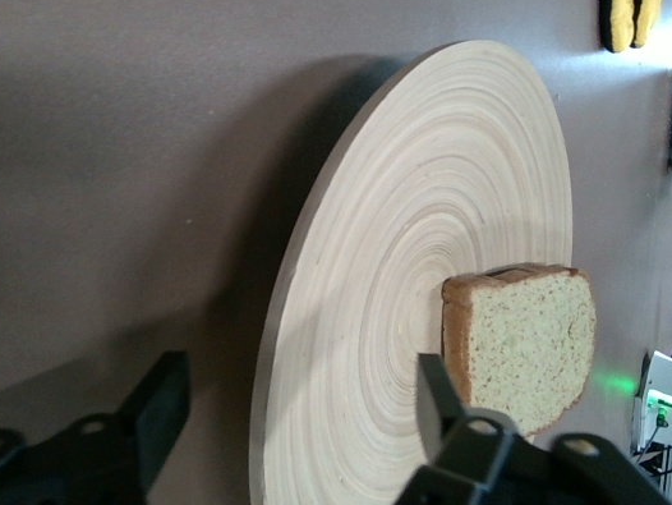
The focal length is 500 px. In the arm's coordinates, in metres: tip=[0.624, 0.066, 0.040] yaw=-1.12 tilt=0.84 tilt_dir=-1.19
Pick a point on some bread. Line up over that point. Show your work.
Bread: pixel (520, 322)
Where the gripper would land: (282, 382)
Error right in the picture ≈ 0.200 m
Error up in the picture ≈ -0.038 m, ignoring height (the point only appears above the landing spot because of the viewpoint)
Picture right, in the arm's axes = (cos(yaw), sin(yaw)) = (cos(-1.12), sin(-1.12)) = (0.436, -0.900)
Picture up, in the arm's axes = (-sin(yaw), cos(yaw)) = (0.900, 0.436)
Move = error right · picture right + error up · picture up = 0.200 · (0.436, -0.900) + (-0.038) · (0.900, 0.436) = (0.053, -0.197) m
Target = tip + move = (0.624, 0.066) + (0.053, -0.197) = (0.677, -0.131) m
Length of the move = √(0.053² + (-0.197)²) = 0.204 m
Lined up already (within 0.02 m)? 0.204 ≥ 0.02, so no
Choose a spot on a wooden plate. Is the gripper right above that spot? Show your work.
Wooden plate: pixel (443, 184)
Where the gripper would land: (282, 382)
Error right in the picture ≈ 0.136 m
Error up in the picture ≈ 0.055 m
Picture right, in the arm's axes = (cos(yaw), sin(yaw)) = (cos(-1.12), sin(-1.12)) = (0.436, -0.900)
Picture up, in the arm's axes = (-sin(yaw), cos(yaw)) = (0.900, 0.436)
Move = error right · picture right + error up · picture up = 0.136 · (0.436, -0.900) + 0.055 · (0.900, 0.436) = (0.109, -0.098) m
Target = tip + move = (0.624, 0.066) + (0.109, -0.098) = (0.733, -0.032) m
Length of the move = √(0.109² + (-0.098)²) = 0.147 m
Lined up (within 0.02 m)? 0.147 ≥ 0.02, so no
